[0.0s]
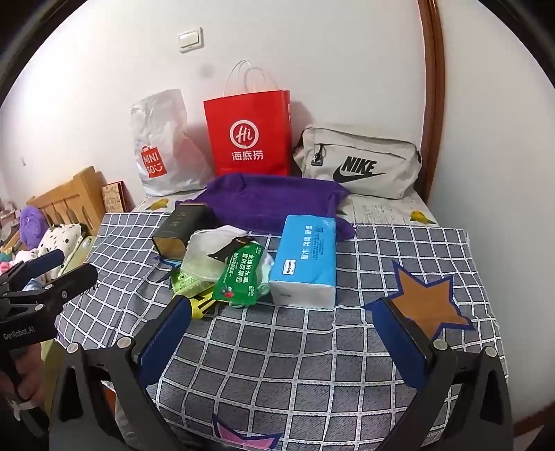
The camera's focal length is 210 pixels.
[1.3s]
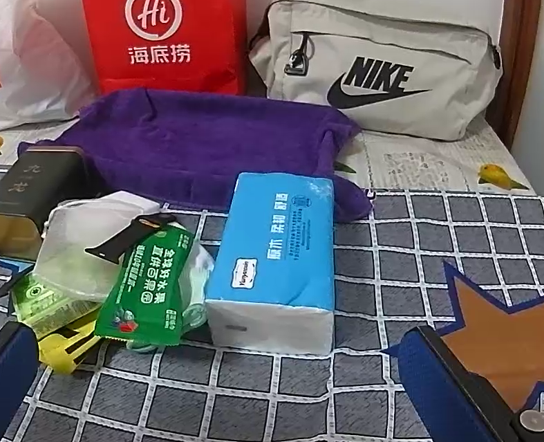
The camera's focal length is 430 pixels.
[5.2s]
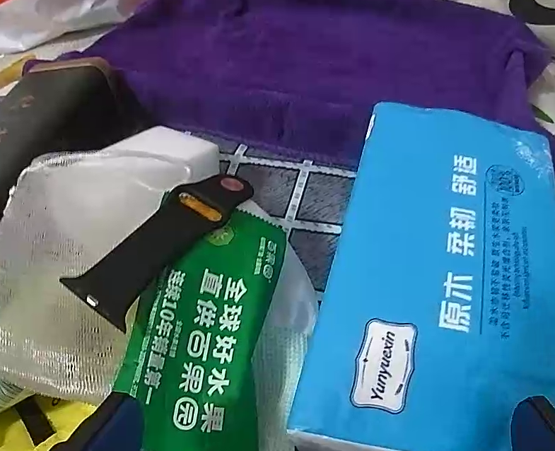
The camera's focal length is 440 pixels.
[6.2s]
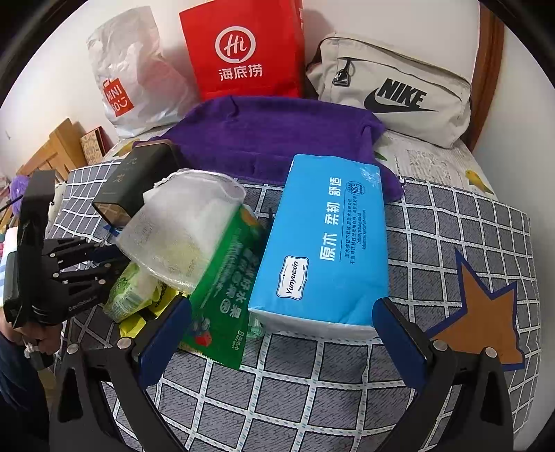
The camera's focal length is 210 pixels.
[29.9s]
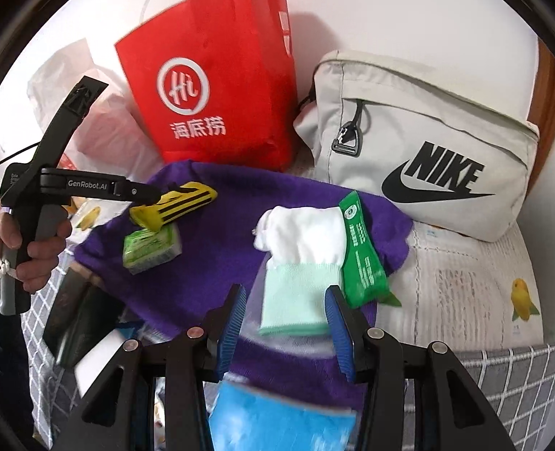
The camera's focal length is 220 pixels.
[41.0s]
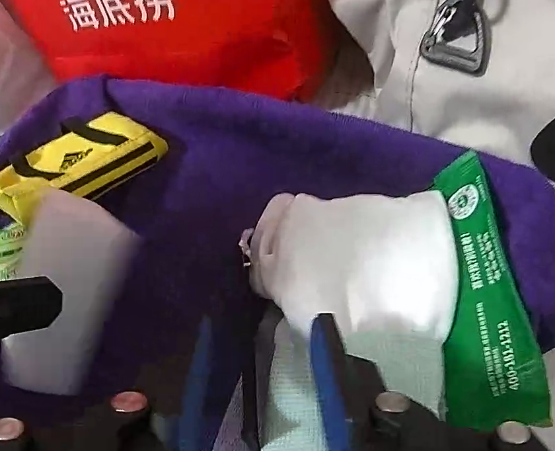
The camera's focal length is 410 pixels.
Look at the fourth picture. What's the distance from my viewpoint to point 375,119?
Relative to the camera, point 375,119 sits at a depth of 30.5 centimeters.
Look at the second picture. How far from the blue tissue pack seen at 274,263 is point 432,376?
A straight line from point 432,376 to the blue tissue pack seen at 274,263 would be 21.3 centimeters long.
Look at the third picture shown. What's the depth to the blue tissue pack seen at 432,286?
The blue tissue pack seen at 432,286 has a depth from the camera of 13.1 centimeters.
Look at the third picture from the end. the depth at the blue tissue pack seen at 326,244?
Judging by eye, the blue tissue pack seen at 326,244 is 13.9 centimeters from the camera.
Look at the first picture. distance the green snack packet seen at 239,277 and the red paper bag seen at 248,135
The direct distance between the green snack packet seen at 239,277 and the red paper bag seen at 248,135 works out to 42.7 centimeters.
